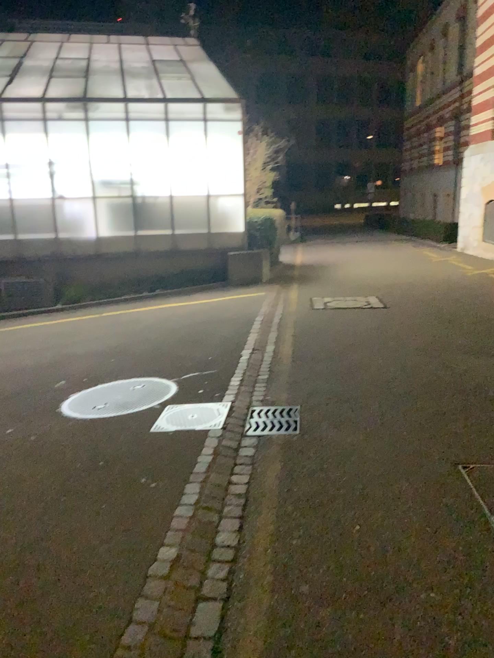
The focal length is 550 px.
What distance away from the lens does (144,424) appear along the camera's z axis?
13.1 feet

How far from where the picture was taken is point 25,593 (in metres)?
2.21

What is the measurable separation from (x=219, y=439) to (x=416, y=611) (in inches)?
71.8

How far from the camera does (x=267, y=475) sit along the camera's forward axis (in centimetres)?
314

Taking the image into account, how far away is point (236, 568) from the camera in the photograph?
7.68 ft

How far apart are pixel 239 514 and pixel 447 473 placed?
119cm

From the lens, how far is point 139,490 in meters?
2.98

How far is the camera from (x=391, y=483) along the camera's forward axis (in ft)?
9.76

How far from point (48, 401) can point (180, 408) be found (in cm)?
129

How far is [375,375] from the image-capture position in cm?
480

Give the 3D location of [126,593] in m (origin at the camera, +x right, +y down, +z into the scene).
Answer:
(-0.47, 1.08, 2.17)

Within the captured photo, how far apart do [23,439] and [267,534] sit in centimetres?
215

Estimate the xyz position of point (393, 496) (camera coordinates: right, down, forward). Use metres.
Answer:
(0.77, 0.90, 2.85)

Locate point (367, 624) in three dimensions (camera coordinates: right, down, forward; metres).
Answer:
(0.44, 1.10, 1.99)

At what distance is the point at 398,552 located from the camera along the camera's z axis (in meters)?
2.39

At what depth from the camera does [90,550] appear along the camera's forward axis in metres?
2.47

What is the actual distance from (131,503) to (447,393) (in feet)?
8.79
